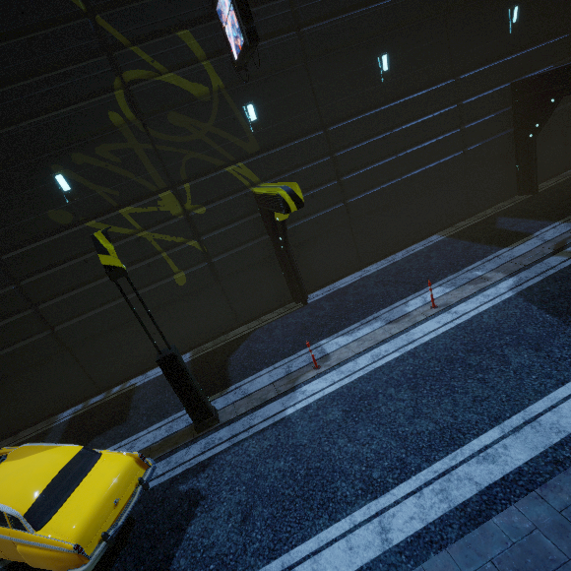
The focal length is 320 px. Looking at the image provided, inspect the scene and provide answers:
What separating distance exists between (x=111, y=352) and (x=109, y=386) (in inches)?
61.1

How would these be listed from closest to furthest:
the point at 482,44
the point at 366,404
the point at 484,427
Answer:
the point at 484,427 → the point at 366,404 → the point at 482,44

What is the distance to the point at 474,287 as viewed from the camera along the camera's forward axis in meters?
10.0

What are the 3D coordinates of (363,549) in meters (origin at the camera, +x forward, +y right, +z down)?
(4.94, 1.23, 4.15)

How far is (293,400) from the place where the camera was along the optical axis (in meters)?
8.34

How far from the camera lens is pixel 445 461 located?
18.7ft

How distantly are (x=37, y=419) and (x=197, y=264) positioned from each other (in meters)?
8.55

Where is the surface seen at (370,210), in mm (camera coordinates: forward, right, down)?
(13354, 3578, -3172)

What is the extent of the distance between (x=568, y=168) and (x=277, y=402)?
18.9 meters

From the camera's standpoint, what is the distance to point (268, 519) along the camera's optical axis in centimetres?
584

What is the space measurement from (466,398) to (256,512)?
4845mm

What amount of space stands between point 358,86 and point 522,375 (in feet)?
36.1

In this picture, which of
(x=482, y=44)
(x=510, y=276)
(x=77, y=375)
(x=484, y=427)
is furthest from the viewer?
(x=482, y=44)

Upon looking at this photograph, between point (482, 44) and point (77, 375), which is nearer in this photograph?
point (77, 375)

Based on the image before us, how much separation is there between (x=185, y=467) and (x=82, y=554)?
278 centimetres

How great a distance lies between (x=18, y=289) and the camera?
408 inches

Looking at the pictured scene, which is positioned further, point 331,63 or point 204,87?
point 331,63

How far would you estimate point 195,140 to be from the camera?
10.8m

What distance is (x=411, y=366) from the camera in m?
8.00

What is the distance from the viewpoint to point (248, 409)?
28.2 ft

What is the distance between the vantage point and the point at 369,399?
7528mm

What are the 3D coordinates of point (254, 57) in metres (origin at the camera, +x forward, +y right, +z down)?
(10.48, -1.04, -7.56)

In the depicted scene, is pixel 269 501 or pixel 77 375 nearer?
pixel 269 501
